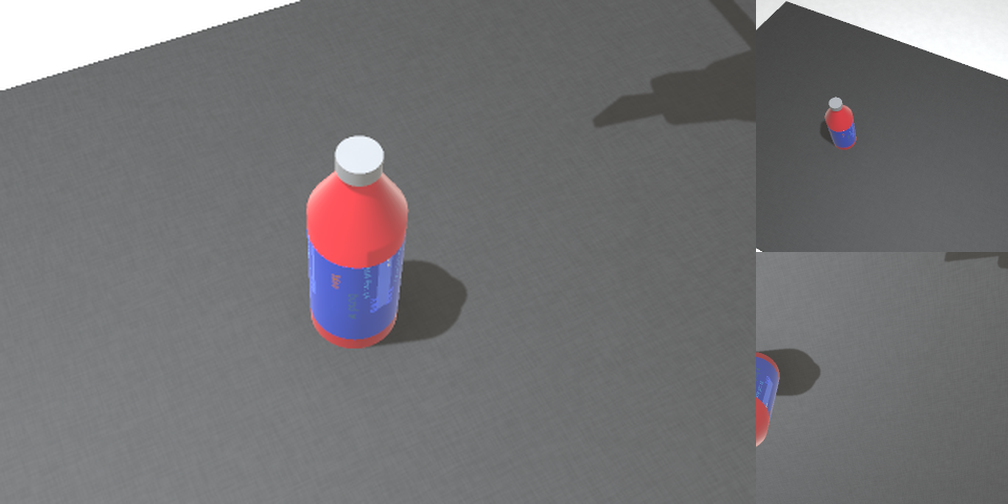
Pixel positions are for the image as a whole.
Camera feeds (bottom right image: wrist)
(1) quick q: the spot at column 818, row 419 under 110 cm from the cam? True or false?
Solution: True
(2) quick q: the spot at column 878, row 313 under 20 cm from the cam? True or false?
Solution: False
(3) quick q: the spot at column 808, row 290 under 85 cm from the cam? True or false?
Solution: True
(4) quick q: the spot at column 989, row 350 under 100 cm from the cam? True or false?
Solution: True
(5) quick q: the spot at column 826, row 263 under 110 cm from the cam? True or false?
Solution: True
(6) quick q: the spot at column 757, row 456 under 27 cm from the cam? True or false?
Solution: False
